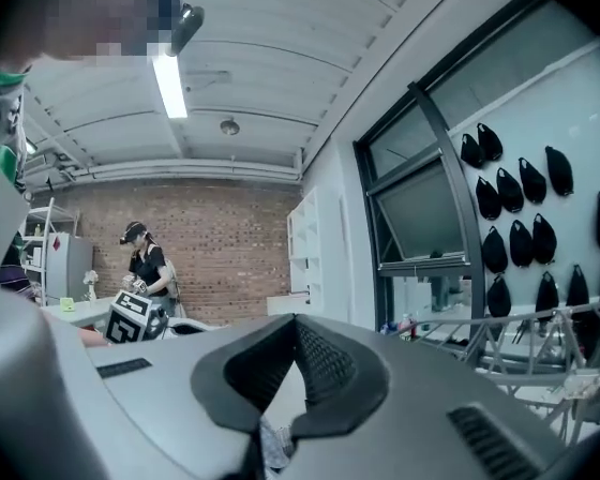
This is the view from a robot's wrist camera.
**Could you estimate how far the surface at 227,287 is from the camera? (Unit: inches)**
83

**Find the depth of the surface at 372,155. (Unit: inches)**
70

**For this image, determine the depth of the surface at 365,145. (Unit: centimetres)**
178

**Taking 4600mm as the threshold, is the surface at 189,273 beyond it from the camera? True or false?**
False

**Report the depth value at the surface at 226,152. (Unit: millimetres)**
2186

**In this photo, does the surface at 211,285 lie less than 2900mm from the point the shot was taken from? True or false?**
True

